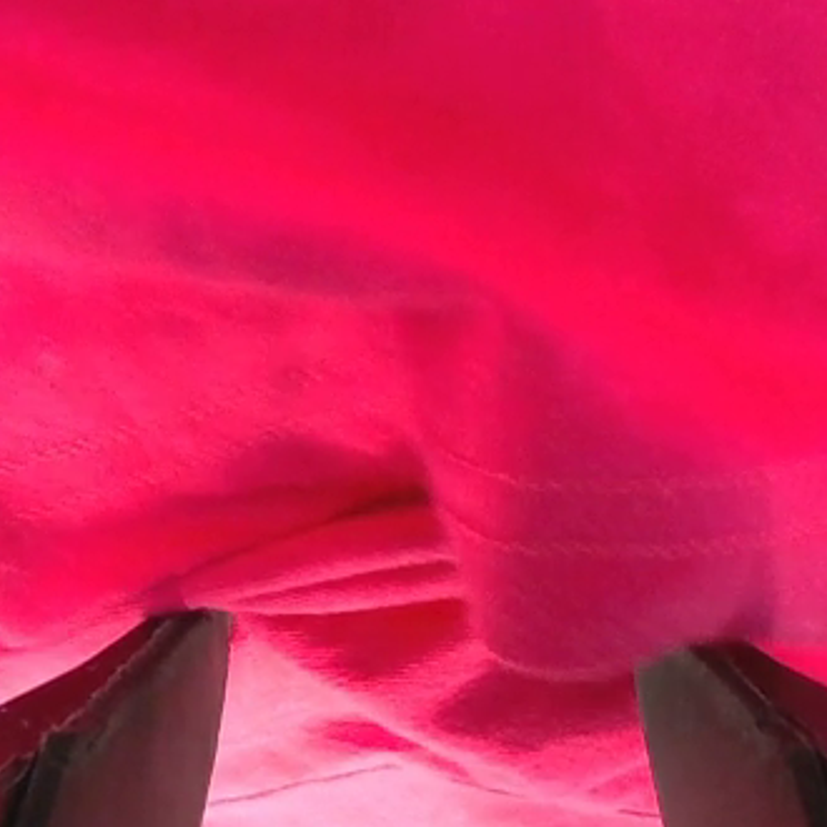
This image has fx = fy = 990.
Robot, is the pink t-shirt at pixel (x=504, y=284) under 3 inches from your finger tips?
yes
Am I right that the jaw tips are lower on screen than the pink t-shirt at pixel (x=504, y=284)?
yes
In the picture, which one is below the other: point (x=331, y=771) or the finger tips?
point (x=331, y=771)
